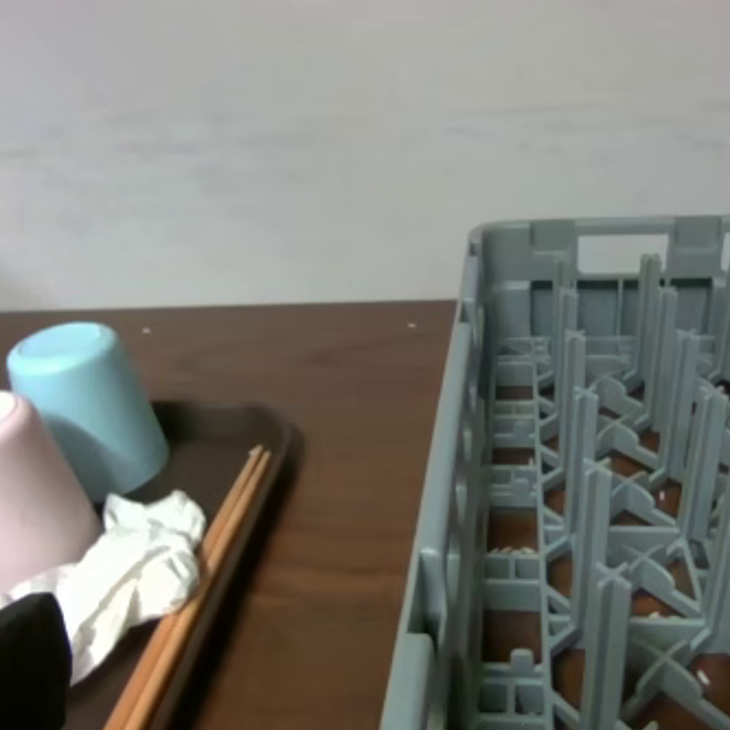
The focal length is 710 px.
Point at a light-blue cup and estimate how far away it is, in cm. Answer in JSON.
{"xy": [73, 373], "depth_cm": 36.6}
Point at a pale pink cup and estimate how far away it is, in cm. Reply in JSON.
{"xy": [3, 514], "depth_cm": 31.4}
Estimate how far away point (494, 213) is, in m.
0.58
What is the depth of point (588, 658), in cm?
22.8
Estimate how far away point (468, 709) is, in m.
0.24
